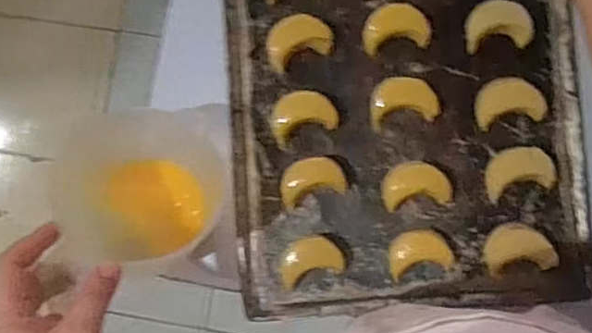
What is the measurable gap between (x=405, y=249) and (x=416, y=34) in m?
0.20

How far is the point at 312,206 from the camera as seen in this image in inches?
24.30

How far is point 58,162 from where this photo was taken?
1593 millimetres

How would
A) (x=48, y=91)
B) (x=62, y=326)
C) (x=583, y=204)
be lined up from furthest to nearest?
(x=48, y=91)
(x=583, y=204)
(x=62, y=326)

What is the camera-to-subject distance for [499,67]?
1.961 feet

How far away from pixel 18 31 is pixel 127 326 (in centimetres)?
76.3

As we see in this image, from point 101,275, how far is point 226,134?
0.19 m

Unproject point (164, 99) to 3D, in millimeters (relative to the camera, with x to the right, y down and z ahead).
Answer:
(-128, -67, 650)

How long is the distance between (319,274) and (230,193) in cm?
11.4

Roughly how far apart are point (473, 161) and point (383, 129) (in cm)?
9.2

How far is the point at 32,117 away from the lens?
63.43 inches

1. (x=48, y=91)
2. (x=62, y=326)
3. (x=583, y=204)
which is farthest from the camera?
(x=48, y=91)

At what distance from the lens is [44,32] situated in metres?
1.59

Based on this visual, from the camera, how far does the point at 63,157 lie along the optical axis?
1587mm

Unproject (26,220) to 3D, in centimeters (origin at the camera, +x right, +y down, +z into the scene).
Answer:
(-62.7, 12.7, 160.1)

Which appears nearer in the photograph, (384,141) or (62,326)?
(62,326)

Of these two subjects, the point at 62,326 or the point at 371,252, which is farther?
the point at 371,252

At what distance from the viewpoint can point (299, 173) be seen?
1.928ft

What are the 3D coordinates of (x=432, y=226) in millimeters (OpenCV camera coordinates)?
(131, 57, 588)

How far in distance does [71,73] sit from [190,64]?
101.6 centimetres

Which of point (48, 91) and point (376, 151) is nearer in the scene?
point (376, 151)

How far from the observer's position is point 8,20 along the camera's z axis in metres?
1.63

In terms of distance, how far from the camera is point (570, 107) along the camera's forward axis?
0.57 metres
